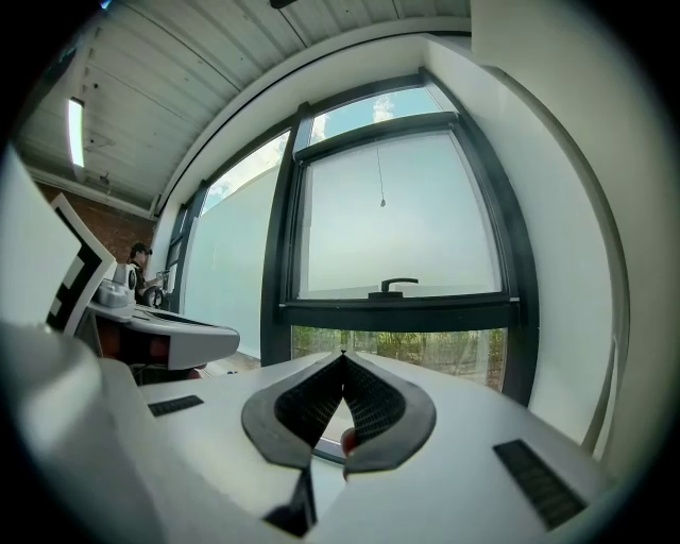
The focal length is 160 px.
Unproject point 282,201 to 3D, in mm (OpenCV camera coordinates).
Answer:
(-288, -335, 695)

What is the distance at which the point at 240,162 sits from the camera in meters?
1.29

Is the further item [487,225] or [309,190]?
[309,190]

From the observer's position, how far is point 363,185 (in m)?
0.67

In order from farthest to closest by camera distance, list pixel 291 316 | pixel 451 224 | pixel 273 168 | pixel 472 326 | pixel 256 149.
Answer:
pixel 256 149 → pixel 273 168 → pixel 291 316 → pixel 451 224 → pixel 472 326

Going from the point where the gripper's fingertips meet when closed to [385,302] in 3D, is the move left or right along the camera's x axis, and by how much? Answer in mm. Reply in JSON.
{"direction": "right", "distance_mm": 137}

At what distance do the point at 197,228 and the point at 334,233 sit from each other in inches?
73.10

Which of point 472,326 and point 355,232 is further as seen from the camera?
point 355,232

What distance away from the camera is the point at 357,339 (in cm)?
59.0

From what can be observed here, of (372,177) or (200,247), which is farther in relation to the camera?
(200,247)

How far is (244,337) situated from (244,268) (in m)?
0.41

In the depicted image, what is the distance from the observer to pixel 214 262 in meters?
1.09

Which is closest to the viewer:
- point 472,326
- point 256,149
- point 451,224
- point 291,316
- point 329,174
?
point 472,326

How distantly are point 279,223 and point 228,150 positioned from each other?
4.955ft

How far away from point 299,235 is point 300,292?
26.4cm

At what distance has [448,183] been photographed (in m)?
0.53

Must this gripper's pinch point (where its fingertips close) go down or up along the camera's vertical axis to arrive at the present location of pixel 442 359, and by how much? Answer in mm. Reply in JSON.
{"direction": "down", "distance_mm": 264}

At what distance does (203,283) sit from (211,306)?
28.9cm

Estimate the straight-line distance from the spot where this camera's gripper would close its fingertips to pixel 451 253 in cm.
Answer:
55.1

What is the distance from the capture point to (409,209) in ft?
1.88

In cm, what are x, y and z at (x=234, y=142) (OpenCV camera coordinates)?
(-108.5, -129.3, 115.8)

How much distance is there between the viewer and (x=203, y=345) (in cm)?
8.2

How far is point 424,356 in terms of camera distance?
19.80 inches

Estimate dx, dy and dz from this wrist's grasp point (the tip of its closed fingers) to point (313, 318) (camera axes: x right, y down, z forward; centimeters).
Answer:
(-10.0, 11.7, 46.8)

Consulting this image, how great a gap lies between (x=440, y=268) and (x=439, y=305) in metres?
0.14

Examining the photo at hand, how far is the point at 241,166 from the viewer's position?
4.072ft

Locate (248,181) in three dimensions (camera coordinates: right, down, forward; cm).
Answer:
(-76.4, -73.4, 108.0)
